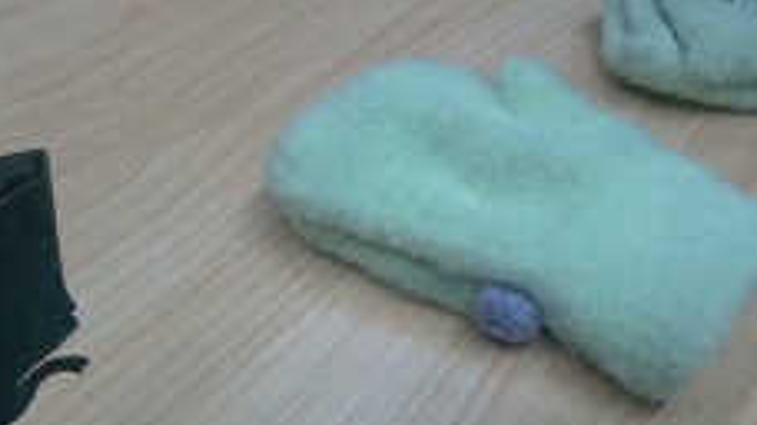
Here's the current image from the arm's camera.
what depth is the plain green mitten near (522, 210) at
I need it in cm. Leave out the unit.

16.5

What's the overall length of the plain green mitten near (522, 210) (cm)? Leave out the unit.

10.7

